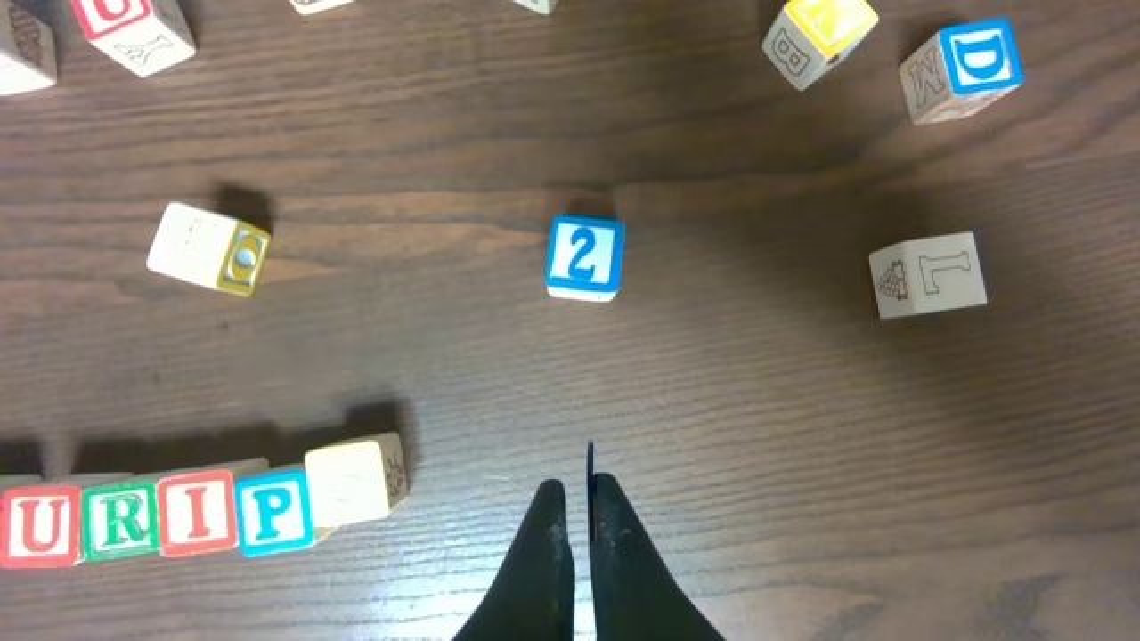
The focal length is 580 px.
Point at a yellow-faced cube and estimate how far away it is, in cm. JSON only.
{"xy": [207, 248], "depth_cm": 23.5}
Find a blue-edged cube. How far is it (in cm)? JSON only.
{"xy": [588, 239], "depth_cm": 23.4}
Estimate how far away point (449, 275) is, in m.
0.264
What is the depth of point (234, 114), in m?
0.271
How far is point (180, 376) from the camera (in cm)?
26.0
